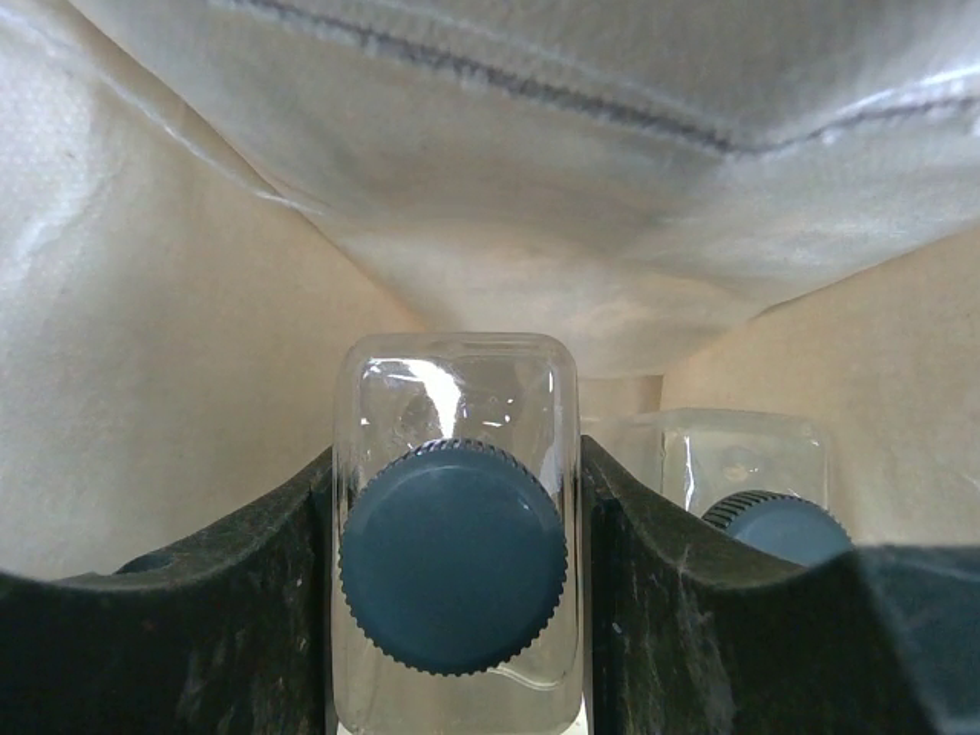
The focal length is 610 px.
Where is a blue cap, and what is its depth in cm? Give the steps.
Pixel: (454, 555)
Endpoints: (372, 640), (534, 478)
Apparent size = sqrt((534 - 372)^2 + (640 - 478)^2) = 229 px
Real size ≈ 3.3 cm
Depth = focal length * real size / apparent size = 610 * 3.3 / 229 = 8.8 cm
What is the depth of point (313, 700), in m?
0.103
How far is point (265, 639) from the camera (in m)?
0.082
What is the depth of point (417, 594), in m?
0.087
